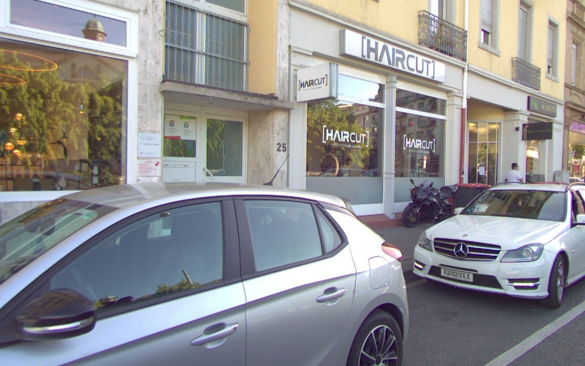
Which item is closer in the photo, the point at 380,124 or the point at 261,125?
the point at 261,125

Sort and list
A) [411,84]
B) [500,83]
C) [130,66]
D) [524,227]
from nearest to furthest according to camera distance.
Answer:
1. [524,227]
2. [130,66]
3. [411,84]
4. [500,83]

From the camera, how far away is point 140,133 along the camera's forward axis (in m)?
6.10

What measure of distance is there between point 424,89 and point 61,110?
30.4ft

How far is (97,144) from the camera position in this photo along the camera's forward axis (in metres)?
7.82

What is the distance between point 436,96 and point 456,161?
192 centimetres

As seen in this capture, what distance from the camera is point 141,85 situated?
6042 millimetres

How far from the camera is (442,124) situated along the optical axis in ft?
40.0

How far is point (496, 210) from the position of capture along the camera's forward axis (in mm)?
5940

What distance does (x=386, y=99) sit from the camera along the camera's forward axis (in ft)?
33.1

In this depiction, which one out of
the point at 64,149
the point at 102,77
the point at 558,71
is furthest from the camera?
the point at 558,71

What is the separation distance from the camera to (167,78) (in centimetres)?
680

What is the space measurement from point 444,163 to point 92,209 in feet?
38.3

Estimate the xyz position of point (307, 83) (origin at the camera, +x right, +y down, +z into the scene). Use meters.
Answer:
(0.29, -1.81, 7.75)

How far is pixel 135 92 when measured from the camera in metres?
6.07

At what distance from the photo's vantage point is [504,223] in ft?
17.3

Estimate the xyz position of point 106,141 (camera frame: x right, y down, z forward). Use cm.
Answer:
(-334, -72, 744)

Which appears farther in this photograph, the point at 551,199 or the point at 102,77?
the point at 102,77

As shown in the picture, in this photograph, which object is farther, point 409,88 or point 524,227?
point 409,88

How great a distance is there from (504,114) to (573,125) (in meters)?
5.90

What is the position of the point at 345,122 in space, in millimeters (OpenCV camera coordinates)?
(2062, -2270, 16055)

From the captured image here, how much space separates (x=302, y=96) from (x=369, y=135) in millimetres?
2571

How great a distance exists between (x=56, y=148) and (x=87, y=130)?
2.78 metres
